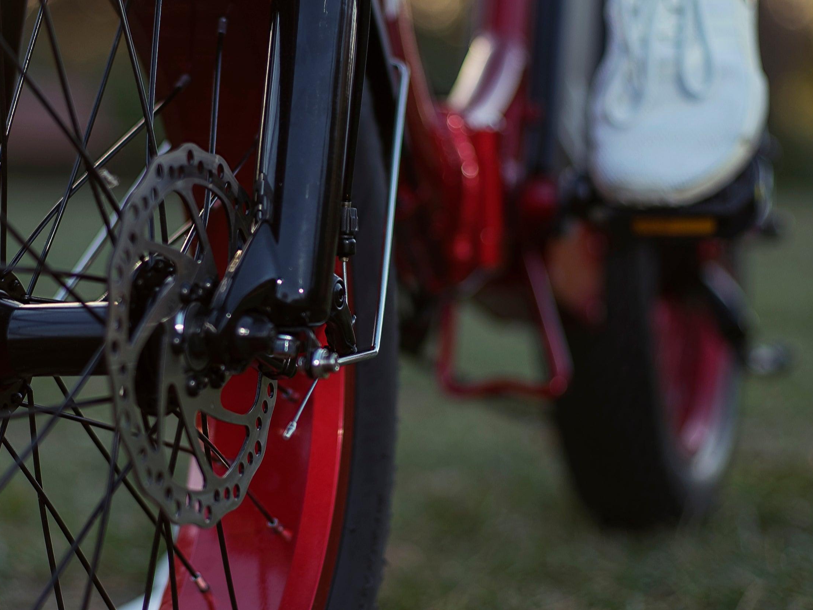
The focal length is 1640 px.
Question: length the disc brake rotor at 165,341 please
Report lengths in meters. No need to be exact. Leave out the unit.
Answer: 0.15

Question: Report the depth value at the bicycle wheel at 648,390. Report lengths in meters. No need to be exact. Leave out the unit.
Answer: 1.21

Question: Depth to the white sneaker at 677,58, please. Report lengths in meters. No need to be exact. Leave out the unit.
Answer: 0.98

